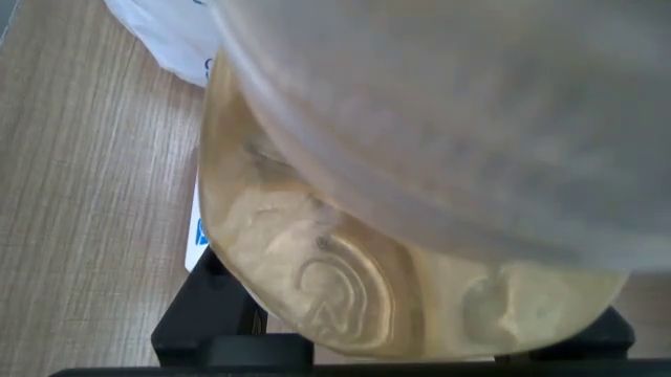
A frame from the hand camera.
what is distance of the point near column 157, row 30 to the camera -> Approx. 21.6 centimetres.
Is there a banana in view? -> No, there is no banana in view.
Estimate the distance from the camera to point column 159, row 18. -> Approx. 21.0 centimetres.
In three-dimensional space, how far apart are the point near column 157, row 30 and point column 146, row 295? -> Approx. 16.5 centimetres.
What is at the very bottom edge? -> Black parts that look like the gripper are at the bottom edge.
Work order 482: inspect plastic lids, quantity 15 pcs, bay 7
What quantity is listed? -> 15 pcs
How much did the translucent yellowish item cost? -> Can't tell from the photo.
